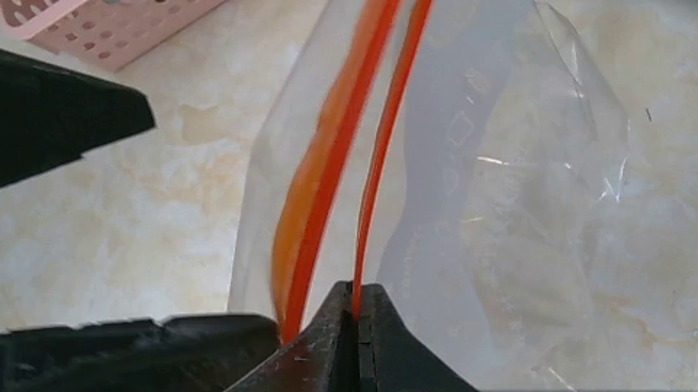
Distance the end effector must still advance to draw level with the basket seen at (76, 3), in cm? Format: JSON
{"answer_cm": 21.9}
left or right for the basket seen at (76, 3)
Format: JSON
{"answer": "left"}
